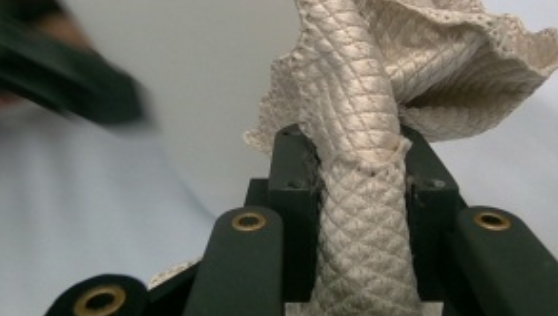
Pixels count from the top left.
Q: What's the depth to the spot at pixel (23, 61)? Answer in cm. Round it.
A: Approx. 13 centimetres.
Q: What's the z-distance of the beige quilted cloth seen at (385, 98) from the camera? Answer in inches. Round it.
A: Approx. 3 inches.
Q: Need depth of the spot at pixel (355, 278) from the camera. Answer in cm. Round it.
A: Approx. 7 centimetres.
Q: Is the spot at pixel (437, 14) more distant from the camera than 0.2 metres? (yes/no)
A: No.
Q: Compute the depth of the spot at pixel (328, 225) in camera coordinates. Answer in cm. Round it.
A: Approx. 8 centimetres.
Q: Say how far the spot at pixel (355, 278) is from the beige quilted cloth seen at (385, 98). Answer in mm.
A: Approx. 36 millimetres.
